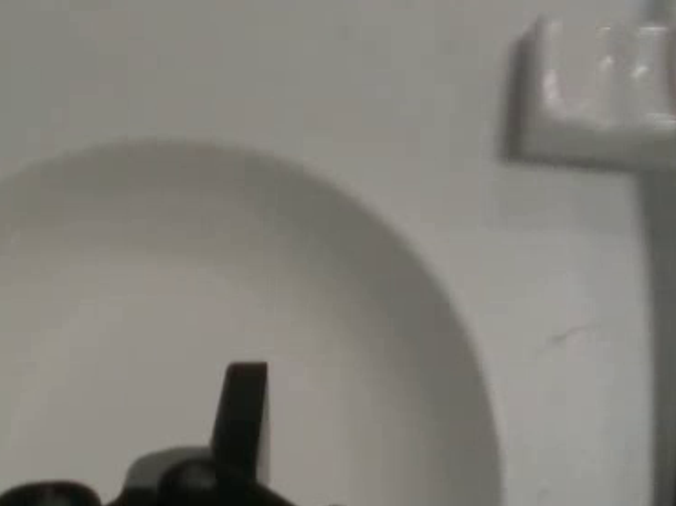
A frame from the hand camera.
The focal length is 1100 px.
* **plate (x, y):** 121,380
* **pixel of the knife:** not in frame
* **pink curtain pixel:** not found
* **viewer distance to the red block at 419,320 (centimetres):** not found
